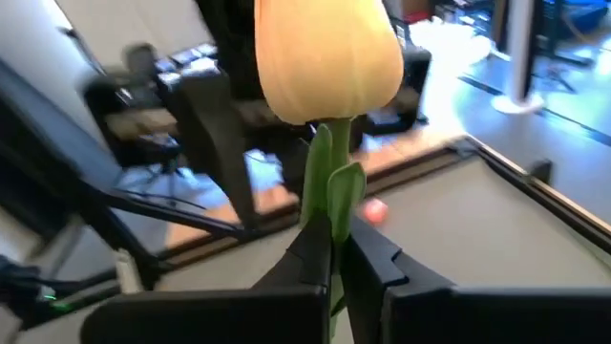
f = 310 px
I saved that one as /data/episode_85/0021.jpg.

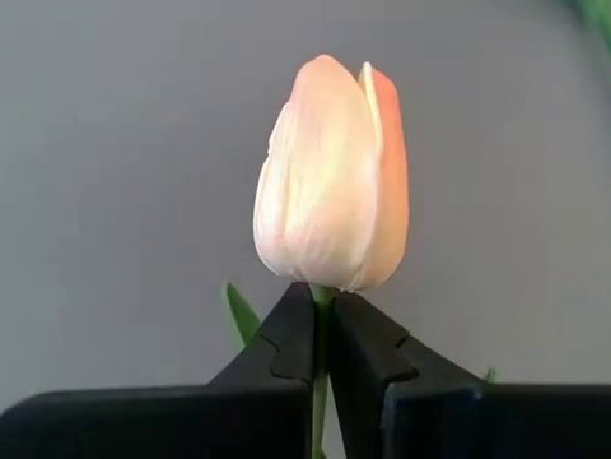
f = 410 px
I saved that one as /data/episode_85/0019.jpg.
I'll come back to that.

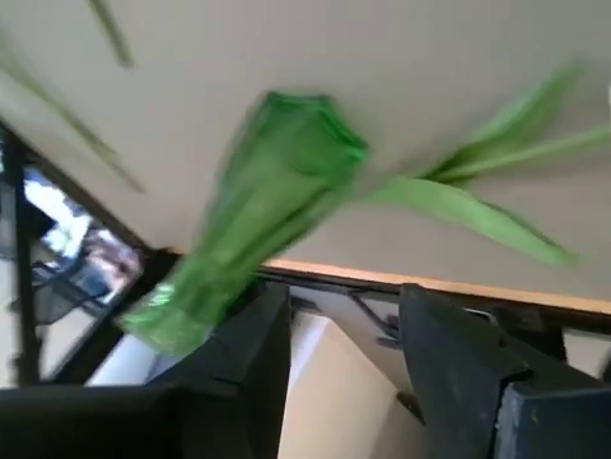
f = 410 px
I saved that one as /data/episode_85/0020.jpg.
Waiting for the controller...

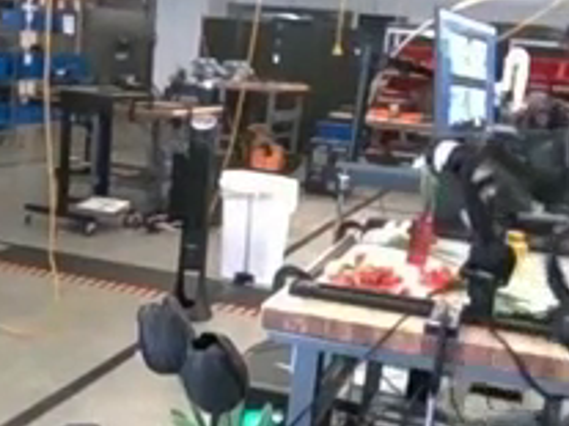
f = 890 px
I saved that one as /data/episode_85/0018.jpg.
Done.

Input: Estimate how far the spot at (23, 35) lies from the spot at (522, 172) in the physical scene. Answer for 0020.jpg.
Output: That's roughly 1 ft.
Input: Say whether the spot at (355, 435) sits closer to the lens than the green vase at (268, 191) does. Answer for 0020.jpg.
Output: No.
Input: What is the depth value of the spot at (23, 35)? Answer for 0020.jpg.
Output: I'd say 1 ft.
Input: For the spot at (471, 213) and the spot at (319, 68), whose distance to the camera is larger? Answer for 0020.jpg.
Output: It would be the spot at (319, 68).
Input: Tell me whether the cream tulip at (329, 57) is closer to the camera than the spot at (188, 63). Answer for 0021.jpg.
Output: Yes.
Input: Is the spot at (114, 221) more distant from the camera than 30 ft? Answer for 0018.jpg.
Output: No.
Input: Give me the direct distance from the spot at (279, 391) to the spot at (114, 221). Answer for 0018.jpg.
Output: It's about 13 ft.
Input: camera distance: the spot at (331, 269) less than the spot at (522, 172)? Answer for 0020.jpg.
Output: No.
